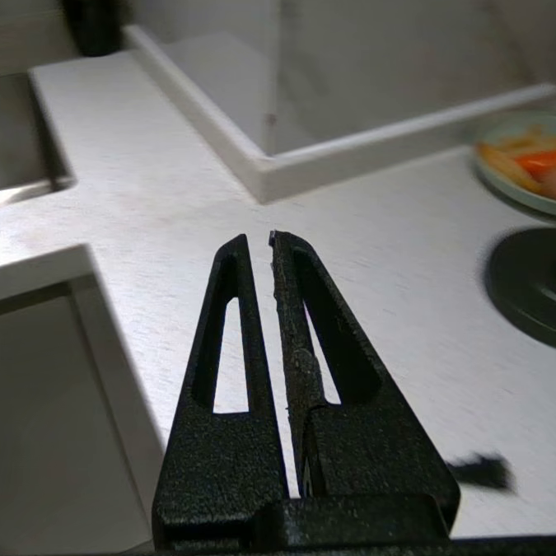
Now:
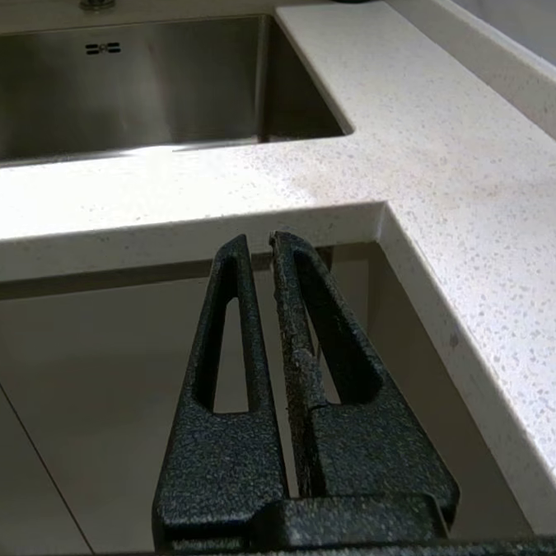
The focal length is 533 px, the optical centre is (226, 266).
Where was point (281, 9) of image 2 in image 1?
[35, 69]
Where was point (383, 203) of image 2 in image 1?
[86, 245]
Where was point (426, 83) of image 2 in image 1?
[142, 130]
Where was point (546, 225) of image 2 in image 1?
[201, 242]
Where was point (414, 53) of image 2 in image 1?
[140, 102]
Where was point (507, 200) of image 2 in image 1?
[179, 226]
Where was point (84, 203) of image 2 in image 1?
out of view
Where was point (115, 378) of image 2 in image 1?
out of view
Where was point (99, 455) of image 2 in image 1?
out of view
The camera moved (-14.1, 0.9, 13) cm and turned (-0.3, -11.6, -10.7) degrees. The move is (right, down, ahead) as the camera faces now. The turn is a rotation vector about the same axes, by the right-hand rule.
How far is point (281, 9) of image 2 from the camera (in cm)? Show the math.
Same point in image 1: (35, 69)
Lens distortion: small
Without the rotation = (35, 69) rotated by (0.3, 11.6, 10.7) degrees = (187, 53)
Shift in x = 187 - 281 = -94 px
Pixels from centre = 187 - 226 = -39 px
Depth = (focal length * move right - pixels from centre * move ahead) / shift = (533 * (-14.1) - (-39) * 13) / (-94) = (-7515.3 - (-507)) / (-94) = -7008.3 / (-94) = 74.6 cm
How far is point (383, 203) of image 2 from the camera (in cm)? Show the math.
Same point in image 1: (86, 245)
Lens distortion: small
Without the rotation = (86, 245) rotated by (0.3, 11.6, 10.7) degrees = (203, 228)
Shift in x = 203 - 383 = -180 px
Pixels from centre = 203 - 226 = -23 px
Depth = (focal length * move right - pixels from centre * move ahead) / shift = (533 * (-14.1) - (-23) * 13) / (-180) = (-7515.3 - (-299)) / (-180) = -7216.3 / (-180) = 40.1 cm
